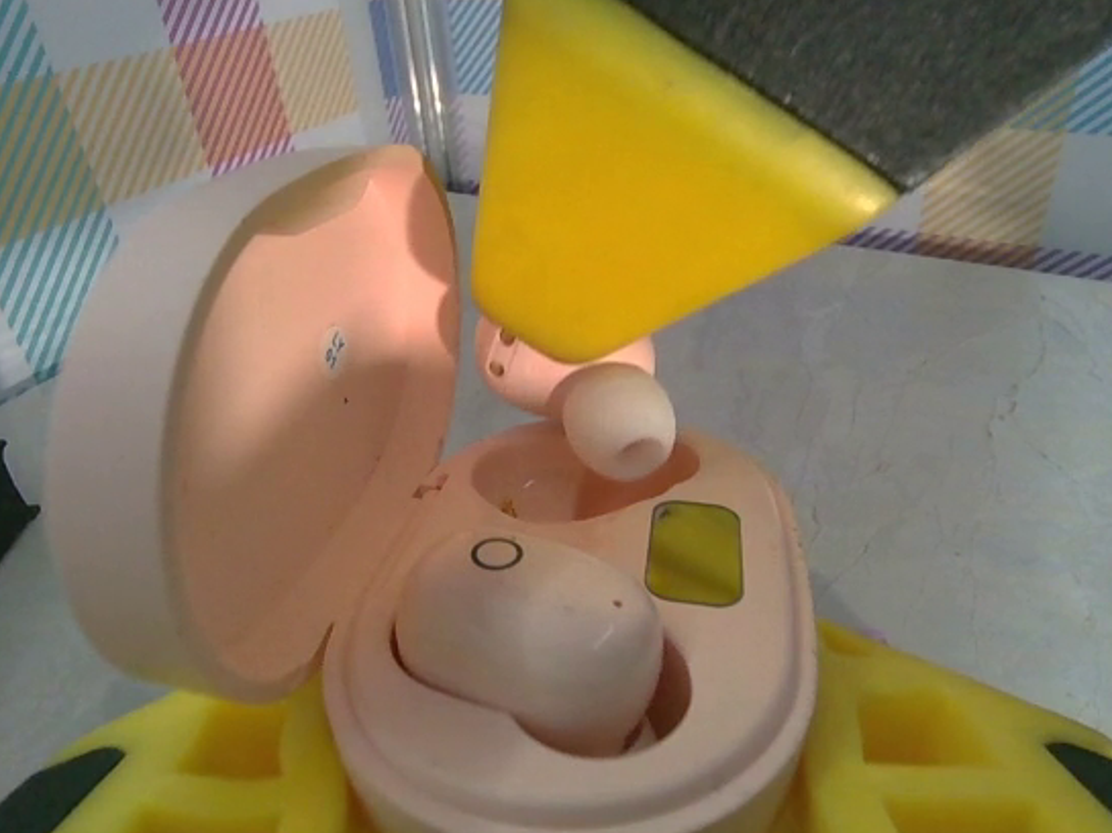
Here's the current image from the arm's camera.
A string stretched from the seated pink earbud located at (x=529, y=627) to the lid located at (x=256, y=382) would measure 3cm.
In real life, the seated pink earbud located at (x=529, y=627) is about 2cm long.
